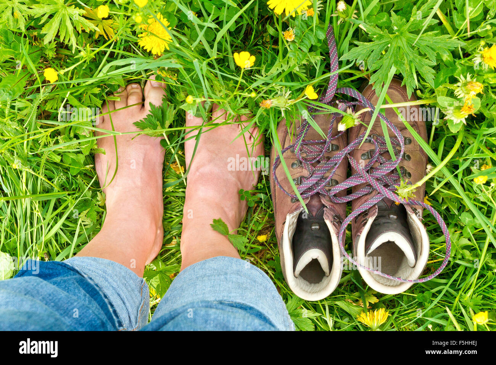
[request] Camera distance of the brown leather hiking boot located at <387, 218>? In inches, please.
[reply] 21.6 in
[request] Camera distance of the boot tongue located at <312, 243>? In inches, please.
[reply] 21.6 in
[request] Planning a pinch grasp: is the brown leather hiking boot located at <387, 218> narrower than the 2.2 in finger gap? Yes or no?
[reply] No
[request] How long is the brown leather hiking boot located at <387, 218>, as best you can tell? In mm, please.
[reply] 273 mm
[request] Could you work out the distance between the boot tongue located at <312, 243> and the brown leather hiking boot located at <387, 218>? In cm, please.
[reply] 10.0 cm
